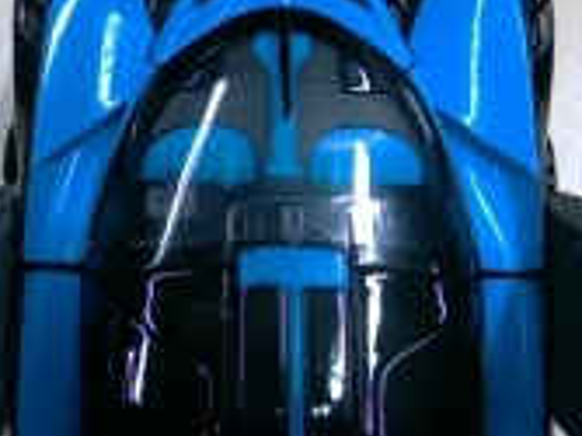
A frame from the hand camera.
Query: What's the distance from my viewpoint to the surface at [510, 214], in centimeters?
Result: The surface at [510, 214] sits about 8.5cm away.
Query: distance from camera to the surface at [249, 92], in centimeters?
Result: I'd say 8.3cm.
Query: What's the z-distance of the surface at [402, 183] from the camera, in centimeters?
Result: Roughly 8.2cm.
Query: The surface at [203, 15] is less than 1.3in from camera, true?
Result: no
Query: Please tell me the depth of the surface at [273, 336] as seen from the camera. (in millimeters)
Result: The depth is 72mm.
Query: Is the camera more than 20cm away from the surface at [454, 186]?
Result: no
